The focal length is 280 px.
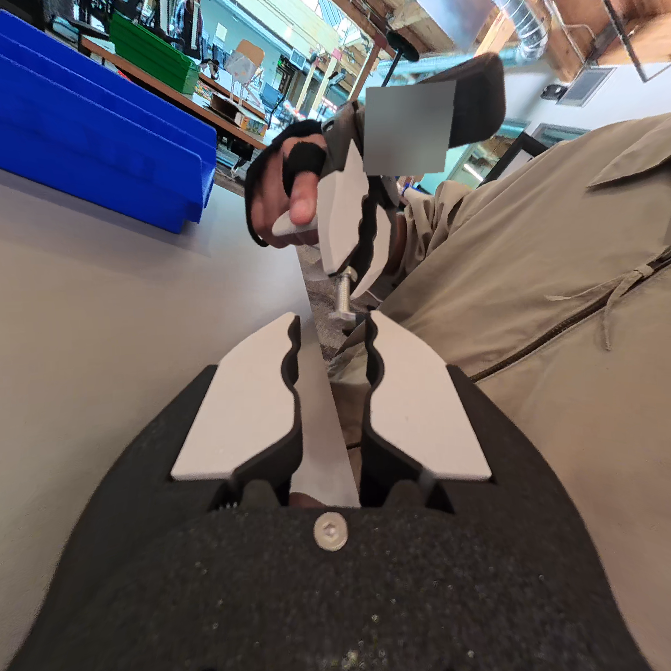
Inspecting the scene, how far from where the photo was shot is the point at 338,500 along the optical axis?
20.5 cm

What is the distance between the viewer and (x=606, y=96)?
3.037 m

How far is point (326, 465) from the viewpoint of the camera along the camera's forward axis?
222mm

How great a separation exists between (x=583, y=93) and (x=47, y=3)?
553.1cm

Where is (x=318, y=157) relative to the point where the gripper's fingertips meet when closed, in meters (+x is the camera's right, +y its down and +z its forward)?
(-0.009, -0.097, 0.025)

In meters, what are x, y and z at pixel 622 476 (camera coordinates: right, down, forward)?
(0.184, 0.091, 0.181)

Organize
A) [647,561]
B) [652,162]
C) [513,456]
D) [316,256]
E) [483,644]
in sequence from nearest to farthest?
1. [483,644]
2. [513,456]
3. [647,561]
4. [652,162]
5. [316,256]

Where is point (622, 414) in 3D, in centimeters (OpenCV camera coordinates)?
(19.7, 5.4, 19.3)

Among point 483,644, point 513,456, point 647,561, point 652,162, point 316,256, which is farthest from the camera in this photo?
point 316,256

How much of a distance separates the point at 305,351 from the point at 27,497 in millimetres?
225

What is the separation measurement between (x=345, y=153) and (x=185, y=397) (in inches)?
6.02

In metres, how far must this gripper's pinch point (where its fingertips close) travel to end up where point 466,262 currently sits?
0.269

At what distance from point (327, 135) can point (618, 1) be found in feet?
16.559

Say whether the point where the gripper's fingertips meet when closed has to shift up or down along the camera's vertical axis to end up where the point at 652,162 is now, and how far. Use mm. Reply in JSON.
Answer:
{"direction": "up", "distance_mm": 136}

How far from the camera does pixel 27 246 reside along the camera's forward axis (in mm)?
233

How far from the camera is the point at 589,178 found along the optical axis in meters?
0.276

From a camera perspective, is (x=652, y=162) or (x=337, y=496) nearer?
(x=337, y=496)

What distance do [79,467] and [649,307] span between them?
15.06 inches

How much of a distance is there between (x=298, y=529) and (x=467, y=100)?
0.240 m

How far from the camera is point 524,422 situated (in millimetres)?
233

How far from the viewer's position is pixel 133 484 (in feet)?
0.196

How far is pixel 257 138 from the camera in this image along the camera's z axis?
1.487 m

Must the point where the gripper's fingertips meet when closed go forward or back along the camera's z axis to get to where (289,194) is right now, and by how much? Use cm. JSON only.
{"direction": "forward", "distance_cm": 3.9}

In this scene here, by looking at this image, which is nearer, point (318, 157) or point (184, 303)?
point (318, 157)

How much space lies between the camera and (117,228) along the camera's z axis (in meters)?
0.310

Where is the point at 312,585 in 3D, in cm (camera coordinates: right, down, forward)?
(-0.3, 3.8, 4.3)
